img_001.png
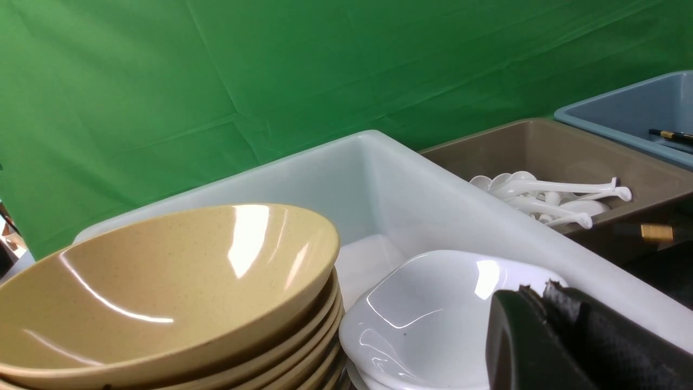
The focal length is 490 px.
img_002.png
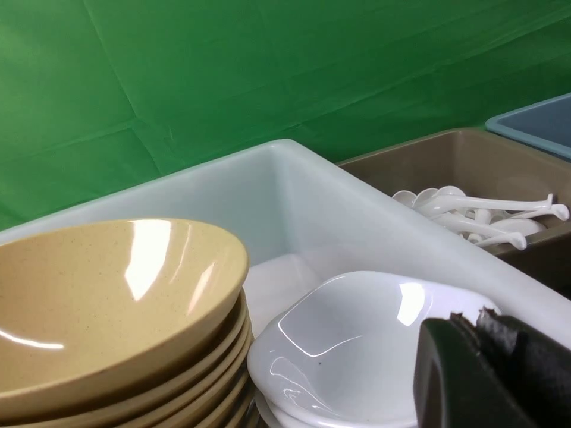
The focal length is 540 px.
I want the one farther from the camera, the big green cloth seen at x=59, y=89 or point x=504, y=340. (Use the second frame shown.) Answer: the big green cloth seen at x=59, y=89
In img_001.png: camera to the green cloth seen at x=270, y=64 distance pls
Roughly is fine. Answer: 25 inches
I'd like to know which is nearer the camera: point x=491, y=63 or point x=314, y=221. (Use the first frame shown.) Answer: point x=314, y=221
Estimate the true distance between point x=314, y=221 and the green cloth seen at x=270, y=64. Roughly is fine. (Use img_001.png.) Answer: 13 inches
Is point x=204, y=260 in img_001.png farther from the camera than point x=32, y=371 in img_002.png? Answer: yes
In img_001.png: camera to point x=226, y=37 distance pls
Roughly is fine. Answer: 24 inches
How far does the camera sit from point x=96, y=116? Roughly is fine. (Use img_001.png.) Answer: 24 inches
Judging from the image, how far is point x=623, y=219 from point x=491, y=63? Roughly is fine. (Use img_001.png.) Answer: 13 inches
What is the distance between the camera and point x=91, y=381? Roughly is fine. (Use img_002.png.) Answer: 9 inches
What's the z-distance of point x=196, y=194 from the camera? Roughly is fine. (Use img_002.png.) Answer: 25 inches
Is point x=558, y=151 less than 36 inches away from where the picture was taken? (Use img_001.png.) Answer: yes
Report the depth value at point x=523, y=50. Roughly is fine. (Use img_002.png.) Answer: 29 inches
